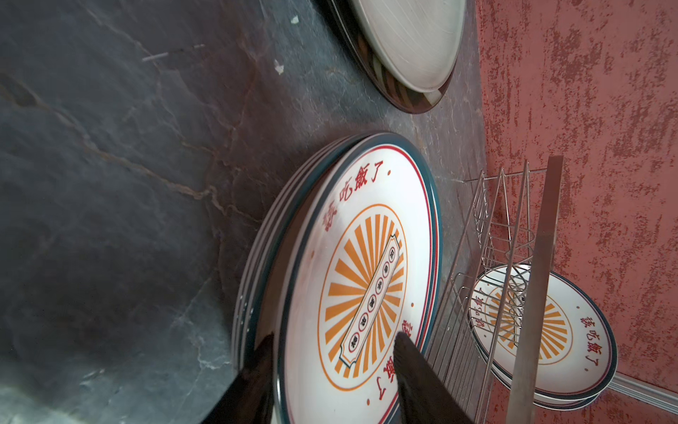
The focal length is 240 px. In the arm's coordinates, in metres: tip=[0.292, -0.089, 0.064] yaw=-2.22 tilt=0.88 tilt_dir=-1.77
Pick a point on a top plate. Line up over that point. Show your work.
Top plate: at (413, 30)
Going straight down, the gripper lands at: (295, 323)
Gap right in the picture ≈ 0.132 m
Gap up in the picture ≈ 0.175 m
Picture right, in the arm's axes = (cos(yaw), sin(yaw)) = (cos(-2.22), sin(-2.22)) = (-0.605, -0.797)
Picture up, in the arm's axes = (-sin(yaw), cos(yaw)) = (0.797, -0.605)
Move = gap right × picture right + gap up × picture up = 0.132 × (-0.605, -0.797) + 0.175 × (0.797, -0.605) = (0.060, -0.211) m
New position = tip + move = (0.292, -0.089) + (0.060, -0.211) = (0.352, -0.300) m
Distance to move = √(0.060² + (-0.211)²) = 0.219 m
Lined up to begin with (within 0.02 m)? 0.219 ≥ 0.02, so no
